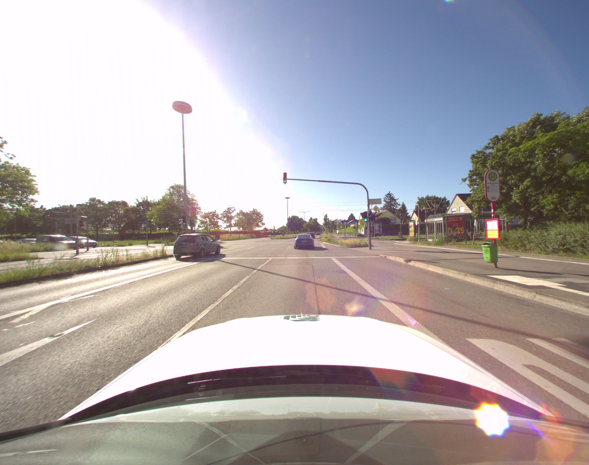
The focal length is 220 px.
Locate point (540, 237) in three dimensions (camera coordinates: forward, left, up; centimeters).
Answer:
(1135, -1244, -32)

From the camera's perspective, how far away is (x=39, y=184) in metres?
24.4

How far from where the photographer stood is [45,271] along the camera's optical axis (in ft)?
25.9

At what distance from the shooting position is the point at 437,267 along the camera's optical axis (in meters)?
8.31

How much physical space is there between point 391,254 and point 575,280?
26.7 feet

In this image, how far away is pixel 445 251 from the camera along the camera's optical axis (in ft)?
46.1

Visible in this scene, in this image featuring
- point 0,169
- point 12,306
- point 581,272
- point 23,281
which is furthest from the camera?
point 0,169

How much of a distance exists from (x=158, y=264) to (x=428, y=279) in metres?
11.7

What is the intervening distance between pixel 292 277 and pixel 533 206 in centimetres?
1669

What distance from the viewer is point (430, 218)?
24.4 meters

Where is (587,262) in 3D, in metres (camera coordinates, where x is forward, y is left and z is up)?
(8.48, -11.12, -1.19)

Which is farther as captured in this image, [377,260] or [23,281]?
[377,260]

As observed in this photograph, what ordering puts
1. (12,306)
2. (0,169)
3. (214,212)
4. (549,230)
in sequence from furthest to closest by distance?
(214,212), (0,169), (549,230), (12,306)

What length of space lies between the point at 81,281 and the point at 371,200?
17378 mm

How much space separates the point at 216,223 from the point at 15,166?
47.0 metres

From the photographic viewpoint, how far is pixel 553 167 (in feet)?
50.0

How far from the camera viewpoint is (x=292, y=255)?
14605mm

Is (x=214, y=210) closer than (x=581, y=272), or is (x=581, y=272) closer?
(x=581, y=272)

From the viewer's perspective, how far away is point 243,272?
332 inches

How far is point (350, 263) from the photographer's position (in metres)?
10.7

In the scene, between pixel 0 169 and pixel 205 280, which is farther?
pixel 0 169

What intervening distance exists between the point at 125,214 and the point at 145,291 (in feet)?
215

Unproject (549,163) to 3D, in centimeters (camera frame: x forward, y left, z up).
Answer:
(1278, -1453, 390)
